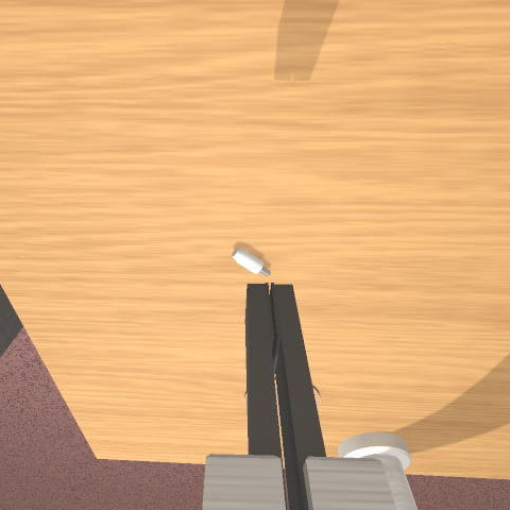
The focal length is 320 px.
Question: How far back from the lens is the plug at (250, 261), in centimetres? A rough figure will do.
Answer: 25

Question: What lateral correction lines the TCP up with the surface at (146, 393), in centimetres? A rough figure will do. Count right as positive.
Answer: -12

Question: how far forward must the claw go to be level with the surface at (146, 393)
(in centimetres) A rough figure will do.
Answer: 11

